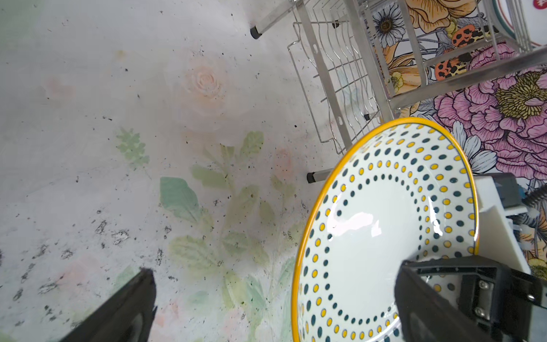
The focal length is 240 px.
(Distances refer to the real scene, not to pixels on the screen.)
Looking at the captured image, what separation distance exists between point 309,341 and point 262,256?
0.154 metres

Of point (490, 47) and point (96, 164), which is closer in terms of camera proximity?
point (96, 164)

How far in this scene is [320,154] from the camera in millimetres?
437

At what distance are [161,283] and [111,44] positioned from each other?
0.666 feet

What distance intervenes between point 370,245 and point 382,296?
44mm

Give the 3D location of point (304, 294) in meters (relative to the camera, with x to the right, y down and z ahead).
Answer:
(0.019, 0.069, 0.157)

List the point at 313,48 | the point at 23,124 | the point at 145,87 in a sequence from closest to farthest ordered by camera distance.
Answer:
the point at 23,124, the point at 145,87, the point at 313,48

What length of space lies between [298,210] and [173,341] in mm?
206

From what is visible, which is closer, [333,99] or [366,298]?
[366,298]

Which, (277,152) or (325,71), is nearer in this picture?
(325,71)

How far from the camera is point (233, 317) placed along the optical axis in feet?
0.892

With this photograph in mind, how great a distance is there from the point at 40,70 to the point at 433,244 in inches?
14.11

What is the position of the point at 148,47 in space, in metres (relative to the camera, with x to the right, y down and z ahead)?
(-0.126, -0.117, 0.237)

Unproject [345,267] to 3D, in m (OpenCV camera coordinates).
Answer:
(0.053, 0.066, 0.190)

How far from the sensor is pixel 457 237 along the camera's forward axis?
0.234m

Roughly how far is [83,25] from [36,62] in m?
0.048

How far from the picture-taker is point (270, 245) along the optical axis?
0.322 meters

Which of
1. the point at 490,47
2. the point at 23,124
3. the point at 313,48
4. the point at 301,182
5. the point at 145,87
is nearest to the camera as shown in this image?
the point at 23,124

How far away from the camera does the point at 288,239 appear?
0.347 metres

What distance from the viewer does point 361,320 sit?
201 mm

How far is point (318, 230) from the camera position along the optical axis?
6.34 inches

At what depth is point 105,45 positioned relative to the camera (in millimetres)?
210

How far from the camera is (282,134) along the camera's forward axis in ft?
1.211
